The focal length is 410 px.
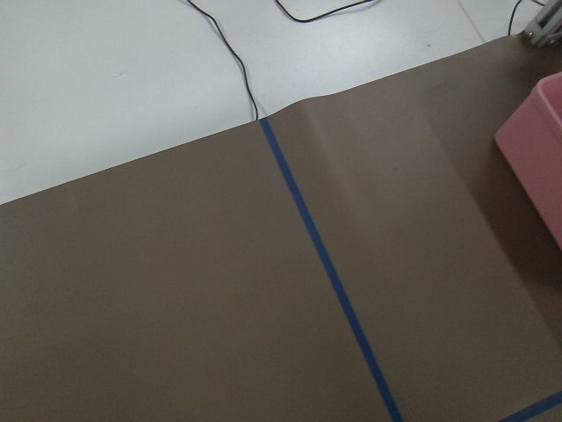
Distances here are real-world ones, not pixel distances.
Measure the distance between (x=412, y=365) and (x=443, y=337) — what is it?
1.74 inches

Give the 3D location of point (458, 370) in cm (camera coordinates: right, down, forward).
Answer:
(18.1, 16.0, 41.6)

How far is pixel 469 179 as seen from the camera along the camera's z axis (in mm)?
475

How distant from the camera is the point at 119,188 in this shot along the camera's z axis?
45.5 centimetres

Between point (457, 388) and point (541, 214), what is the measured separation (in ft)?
0.69

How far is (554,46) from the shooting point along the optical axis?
532 mm

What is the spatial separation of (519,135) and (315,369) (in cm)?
32.7

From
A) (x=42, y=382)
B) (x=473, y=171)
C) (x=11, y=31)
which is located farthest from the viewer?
(x=11, y=31)

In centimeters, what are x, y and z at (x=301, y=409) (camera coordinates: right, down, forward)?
(2.0, 19.2, 40.0)

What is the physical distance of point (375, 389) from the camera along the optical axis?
0.41 metres

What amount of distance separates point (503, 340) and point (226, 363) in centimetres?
28.8

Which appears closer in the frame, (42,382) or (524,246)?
(42,382)

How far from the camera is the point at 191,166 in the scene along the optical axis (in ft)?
1.53

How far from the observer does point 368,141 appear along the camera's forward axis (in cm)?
48.4

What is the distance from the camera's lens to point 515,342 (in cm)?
42.6

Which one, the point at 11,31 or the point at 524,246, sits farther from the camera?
the point at 11,31

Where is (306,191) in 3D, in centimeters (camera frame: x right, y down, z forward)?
(2.8, -2.5, 46.4)

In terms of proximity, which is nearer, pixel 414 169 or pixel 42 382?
pixel 42 382

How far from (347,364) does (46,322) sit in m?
0.31

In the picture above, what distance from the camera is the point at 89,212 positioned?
44.6cm

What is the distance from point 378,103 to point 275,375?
334 mm

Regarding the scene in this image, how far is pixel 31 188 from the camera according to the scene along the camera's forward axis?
1.866ft

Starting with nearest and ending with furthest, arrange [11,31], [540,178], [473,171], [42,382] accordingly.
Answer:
[42,382]
[540,178]
[473,171]
[11,31]
